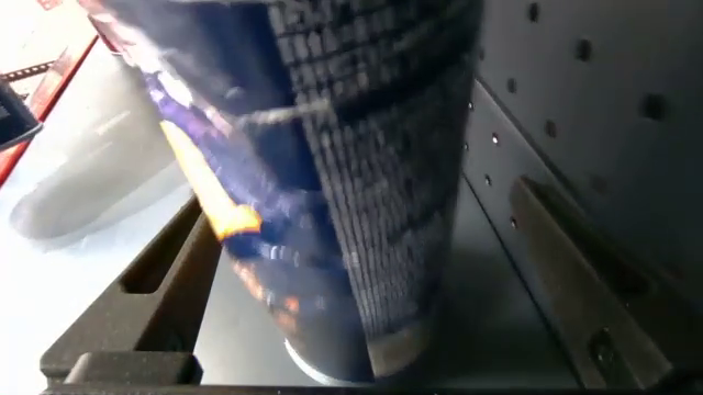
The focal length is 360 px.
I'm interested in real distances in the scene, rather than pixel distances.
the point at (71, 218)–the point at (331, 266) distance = 22.8 cm
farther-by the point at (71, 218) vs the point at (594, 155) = 12.8 cm
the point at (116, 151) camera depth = 26.0 cm
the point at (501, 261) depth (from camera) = 16.0 cm
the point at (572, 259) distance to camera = 8.8 cm
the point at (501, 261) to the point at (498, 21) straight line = 9.9 cm
